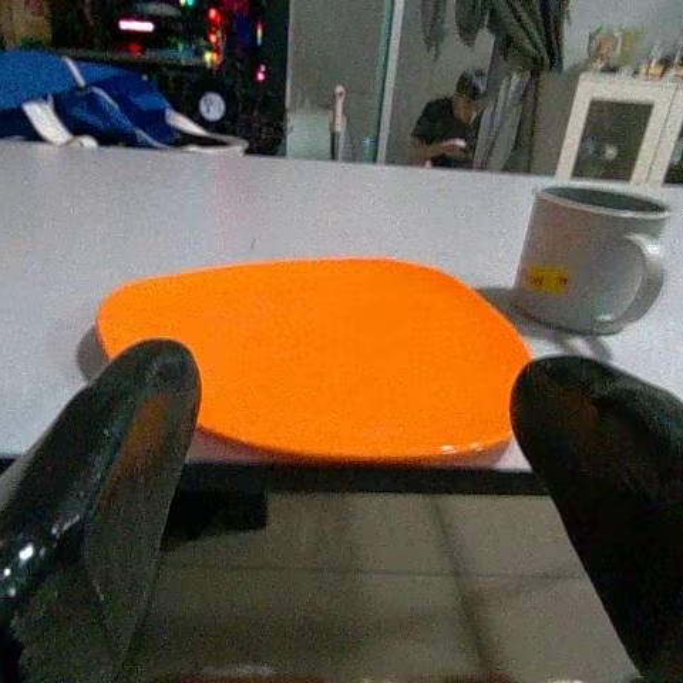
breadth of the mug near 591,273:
83 millimeters.
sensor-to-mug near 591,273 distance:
338 millimeters.
